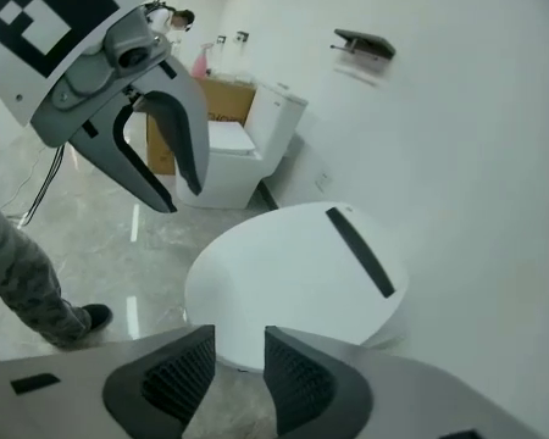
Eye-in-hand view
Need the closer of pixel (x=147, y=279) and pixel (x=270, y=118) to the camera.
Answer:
Pixel (x=147, y=279)
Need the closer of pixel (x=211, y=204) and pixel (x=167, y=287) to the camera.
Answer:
Pixel (x=167, y=287)
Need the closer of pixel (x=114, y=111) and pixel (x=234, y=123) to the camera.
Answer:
Pixel (x=114, y=111)
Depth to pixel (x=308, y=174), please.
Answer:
102.7 cm
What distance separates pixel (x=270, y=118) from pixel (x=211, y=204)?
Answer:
58.7 cm
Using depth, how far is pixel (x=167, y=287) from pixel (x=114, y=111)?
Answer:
78.2 cm
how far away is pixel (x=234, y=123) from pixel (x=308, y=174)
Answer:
54.3 cm
